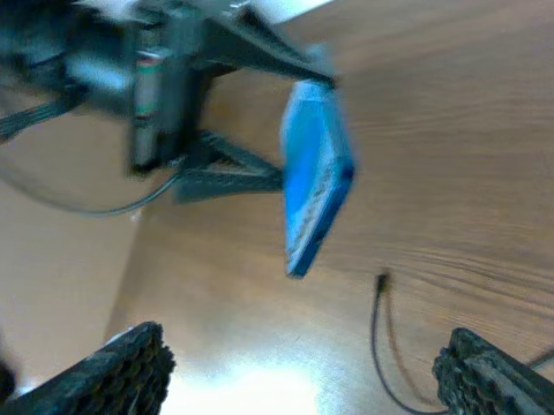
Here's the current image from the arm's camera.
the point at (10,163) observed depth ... 79 cm
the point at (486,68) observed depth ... 37 cm
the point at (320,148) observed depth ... 19 cm
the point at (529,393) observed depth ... 6 cm
